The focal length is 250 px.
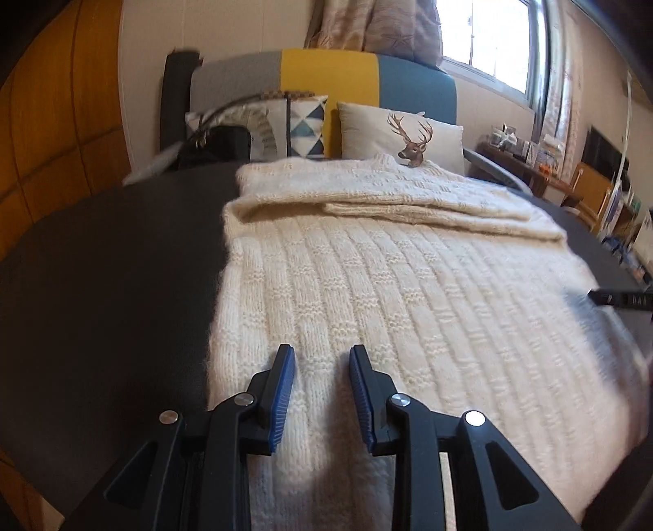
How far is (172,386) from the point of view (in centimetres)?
11.2

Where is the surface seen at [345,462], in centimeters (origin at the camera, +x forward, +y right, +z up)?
(8.6, 1.0, -7.5)

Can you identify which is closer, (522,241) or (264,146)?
(522,241)

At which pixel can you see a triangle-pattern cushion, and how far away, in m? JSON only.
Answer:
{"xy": [308, 127], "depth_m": 0.712}

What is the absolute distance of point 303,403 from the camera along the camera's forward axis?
0.106 m

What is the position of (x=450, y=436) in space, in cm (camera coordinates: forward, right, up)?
(6.2, 4.2, -4.9)

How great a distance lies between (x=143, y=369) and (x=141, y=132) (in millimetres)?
1484

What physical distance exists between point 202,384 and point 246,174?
0.851ft

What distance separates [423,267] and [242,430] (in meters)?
0.165

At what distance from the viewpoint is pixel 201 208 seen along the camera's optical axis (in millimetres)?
268

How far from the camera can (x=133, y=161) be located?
101.7cm

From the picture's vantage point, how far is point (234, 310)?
14.3cm

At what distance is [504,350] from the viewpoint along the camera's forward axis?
0.125m

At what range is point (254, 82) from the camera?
2.285ft

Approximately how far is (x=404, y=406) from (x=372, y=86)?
105.6cm

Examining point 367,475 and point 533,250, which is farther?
point 533,250

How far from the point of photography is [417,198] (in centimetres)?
23.4

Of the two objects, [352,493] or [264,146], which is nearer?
[352,493]
